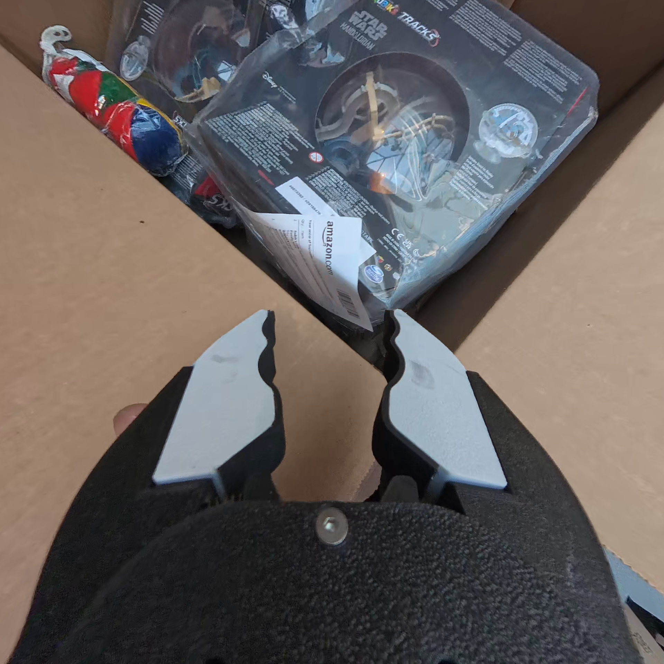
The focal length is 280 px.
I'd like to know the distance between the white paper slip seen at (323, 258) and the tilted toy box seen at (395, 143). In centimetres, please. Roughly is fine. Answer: 11 centimetres
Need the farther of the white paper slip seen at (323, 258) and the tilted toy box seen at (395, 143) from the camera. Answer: The tilted toy box
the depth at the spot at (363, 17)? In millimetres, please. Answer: 216 millimetres
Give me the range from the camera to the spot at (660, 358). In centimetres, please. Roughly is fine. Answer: 15 centimetres
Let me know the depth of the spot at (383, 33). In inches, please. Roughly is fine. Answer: 8 inches
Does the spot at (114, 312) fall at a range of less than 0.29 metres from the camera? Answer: Yes
